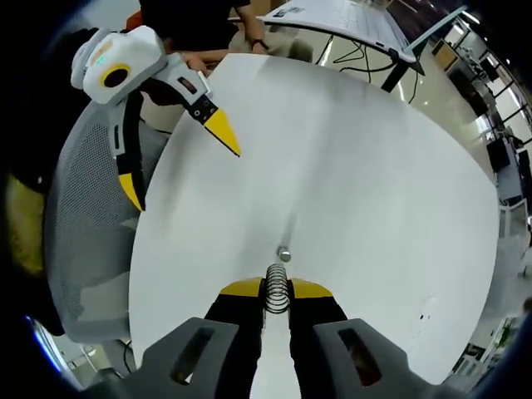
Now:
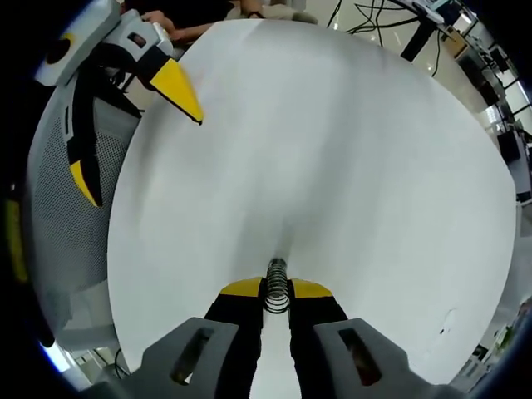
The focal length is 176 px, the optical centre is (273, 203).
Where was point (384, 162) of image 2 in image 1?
[356, 180]
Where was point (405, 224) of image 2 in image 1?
[373, 224]
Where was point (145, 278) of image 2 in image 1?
[173, 268]
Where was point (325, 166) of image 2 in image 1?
[313, 184]
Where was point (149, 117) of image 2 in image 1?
[177, 139]
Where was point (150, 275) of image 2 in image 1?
[179, 265]
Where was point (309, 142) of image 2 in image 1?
[303, 168]
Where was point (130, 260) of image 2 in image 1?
[159, 254]
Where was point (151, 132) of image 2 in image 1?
[181, 152]
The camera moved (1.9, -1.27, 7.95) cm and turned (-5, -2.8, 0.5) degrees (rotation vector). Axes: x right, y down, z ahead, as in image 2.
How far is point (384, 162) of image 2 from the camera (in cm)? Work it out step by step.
Same point in image 1: (356, 180)
Lens distortion: too large to triangulate
Depth by eye ≈ 16.6 cm
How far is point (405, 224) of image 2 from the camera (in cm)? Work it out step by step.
Same point in image 1: (373, 224)
Lens distortion: too large to triangulate
Depth by eye ≈ 15.9 cm
